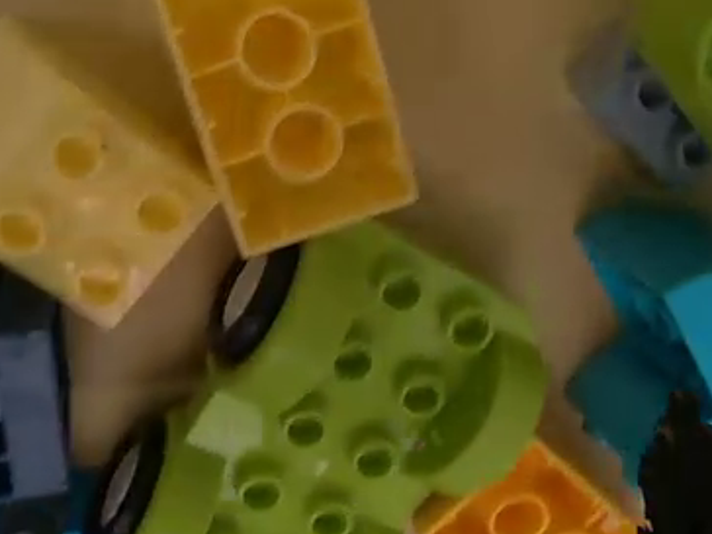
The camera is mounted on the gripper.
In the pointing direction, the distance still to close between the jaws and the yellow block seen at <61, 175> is 4.6 centimeters.
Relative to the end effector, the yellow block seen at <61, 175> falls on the left.
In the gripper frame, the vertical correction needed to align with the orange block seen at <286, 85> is 3.0 centimeters up.
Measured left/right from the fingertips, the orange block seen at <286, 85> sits 0.3 centimeters to the right.
